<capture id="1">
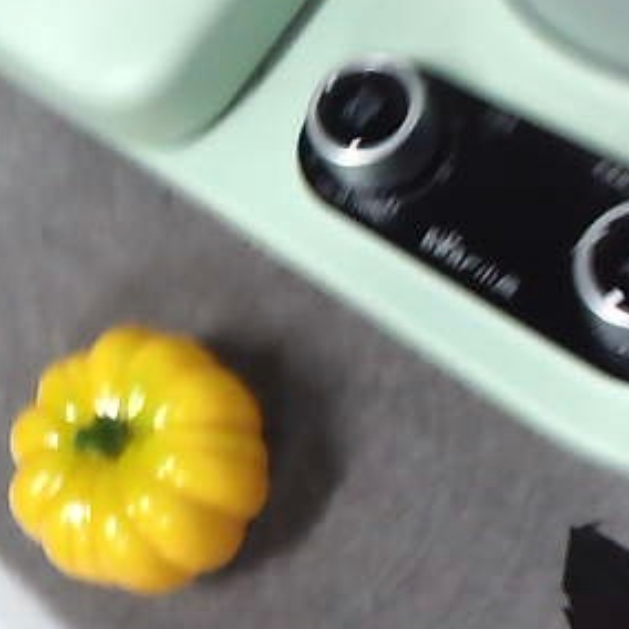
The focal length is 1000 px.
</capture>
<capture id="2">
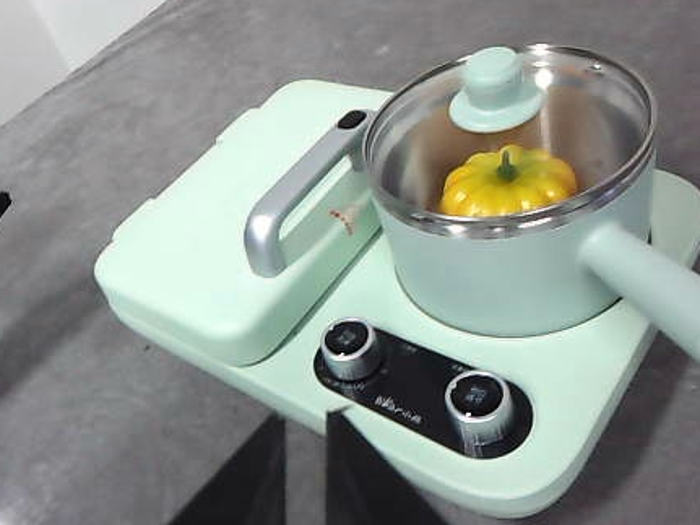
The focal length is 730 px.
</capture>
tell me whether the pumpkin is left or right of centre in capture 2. Right
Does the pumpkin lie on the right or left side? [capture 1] Left
